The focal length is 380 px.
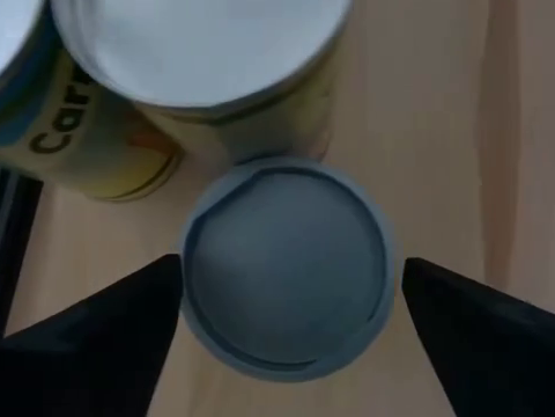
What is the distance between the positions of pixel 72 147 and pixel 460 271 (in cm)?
15.9

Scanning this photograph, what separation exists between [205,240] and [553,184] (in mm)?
198

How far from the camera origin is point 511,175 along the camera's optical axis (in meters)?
0.210

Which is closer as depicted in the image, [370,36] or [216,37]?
[216,37]

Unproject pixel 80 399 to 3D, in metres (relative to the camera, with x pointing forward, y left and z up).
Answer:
(0.056, 0.030, -0.029)

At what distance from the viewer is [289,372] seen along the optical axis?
0.100 metres

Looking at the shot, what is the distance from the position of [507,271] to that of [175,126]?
0.627 ft

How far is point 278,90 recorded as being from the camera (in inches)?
3.39

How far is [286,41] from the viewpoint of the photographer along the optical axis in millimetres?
83

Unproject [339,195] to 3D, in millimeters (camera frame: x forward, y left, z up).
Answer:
(110, -18, 4)

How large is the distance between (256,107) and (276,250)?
41 millimetres

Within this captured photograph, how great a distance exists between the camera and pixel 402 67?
17.9 cm

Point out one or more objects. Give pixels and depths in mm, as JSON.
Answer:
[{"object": "yellow-labelled can", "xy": [207, 70], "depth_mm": 85}, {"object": "shelf board", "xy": [438, 138], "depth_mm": 172}]

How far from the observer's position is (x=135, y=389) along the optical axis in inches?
2.95

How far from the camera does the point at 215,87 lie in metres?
0.084

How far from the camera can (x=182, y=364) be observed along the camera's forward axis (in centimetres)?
16.8

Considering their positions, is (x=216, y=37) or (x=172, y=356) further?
(x=172, y=356)

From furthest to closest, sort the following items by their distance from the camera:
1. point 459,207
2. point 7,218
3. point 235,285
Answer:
point 7,218 > point 459,207 > point 235,285
